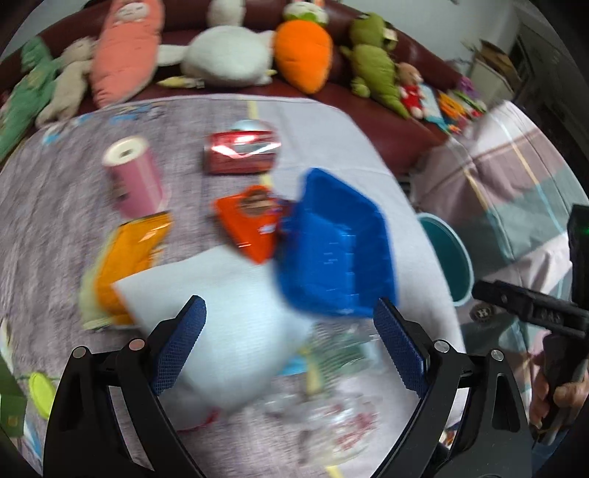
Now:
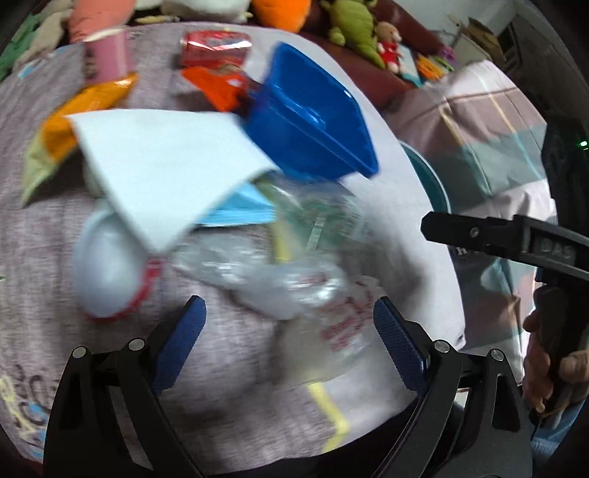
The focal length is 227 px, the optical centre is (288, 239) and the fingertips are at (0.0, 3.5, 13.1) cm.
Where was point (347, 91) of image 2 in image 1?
[374, 209]
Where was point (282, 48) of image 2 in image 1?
[313, 174]
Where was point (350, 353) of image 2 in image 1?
[356, 449]
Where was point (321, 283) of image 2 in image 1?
[339, 412]
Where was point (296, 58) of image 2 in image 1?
[326, 181]
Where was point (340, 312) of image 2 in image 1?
[351, 426]
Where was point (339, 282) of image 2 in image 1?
[352, 408]
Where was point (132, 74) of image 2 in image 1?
[165, 217]
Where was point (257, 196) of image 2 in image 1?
[293, 359]
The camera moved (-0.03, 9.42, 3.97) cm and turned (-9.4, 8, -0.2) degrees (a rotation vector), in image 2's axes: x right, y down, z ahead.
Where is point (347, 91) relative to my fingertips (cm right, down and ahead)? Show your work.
Same point in image 1: (374, 209)
Lens distortion: too large to triangulate
Depth ~ 22.2 cm
Right of the camera ~ 7.1 cm
Down from the camera ~ -17.8 cm
From the fingertips = (right, down, depth) - fingertips = (7.1, -17.8, 22.2) - (0.0, 3.5, 13.1) = (7.1, -21.3, 9.1) cm
Is that point where the fingertips would close? no
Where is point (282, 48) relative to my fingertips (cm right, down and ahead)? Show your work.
Same point in image 1: (313, 174)
Lens distortion: too large to triangulate
Depth ~ 16.5 cm
Right of the camera ~ -0.5 cm
Down from the camera ~ -18.9 cm
From the fingertips = (right, down, depth) - fingertips = (-0.5, -18.9, 16.5) - (0.0, 3.5, 13.1) = (-0.5, -22.4, 3.4) cm
Is that point where the fingertips would close? no
